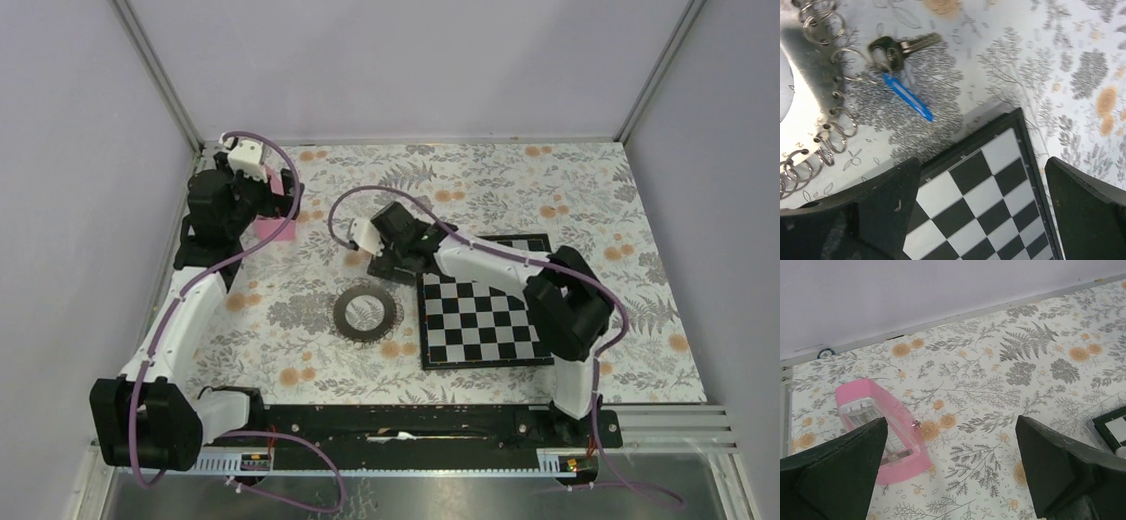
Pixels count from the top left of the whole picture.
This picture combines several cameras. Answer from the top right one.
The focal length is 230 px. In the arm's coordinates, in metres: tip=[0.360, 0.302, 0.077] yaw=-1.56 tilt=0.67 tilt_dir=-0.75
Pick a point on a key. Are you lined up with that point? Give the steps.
Key: pixel (909, 44)
Where the gripper would land if lowered straight down: (944, 125)
Offset right in the image: about -0.022 m
Offset up in the image: about 0.068 m
Image right, in the arm's axes = (cos(yaw), sin(yaw)) = (cos(-1.56), sin(-1.56)) = (0.011, -1.000)
Image up, in the arm's axes = (-sin(yaw), cos(yaw)) = (1.000, 0.011)
Move = offset right * image right + offset up * image up = -0.022 * (0.011, -1.000) + 0.068 * (1.000, 0.011) = (0.068, 0.023) m
Target = tip + move = (0.360, 0.302) + (0.068, 0.023) = (0.428, 0.325) m
Length of the move = sqrt(0.068^2 + 0.023^2) = 0.072 m
Lined up (within 0.02 m)? 0.072 >= 0.02, so no
